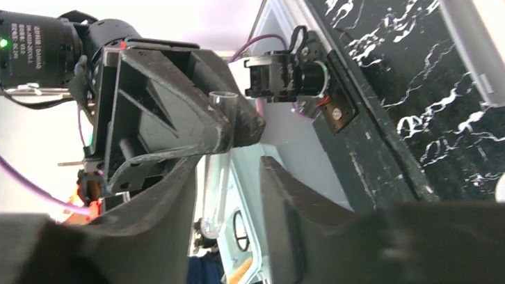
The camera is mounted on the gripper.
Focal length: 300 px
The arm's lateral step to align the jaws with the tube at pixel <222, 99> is 0.3cm right.
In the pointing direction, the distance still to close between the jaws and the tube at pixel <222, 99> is 1.4cm.
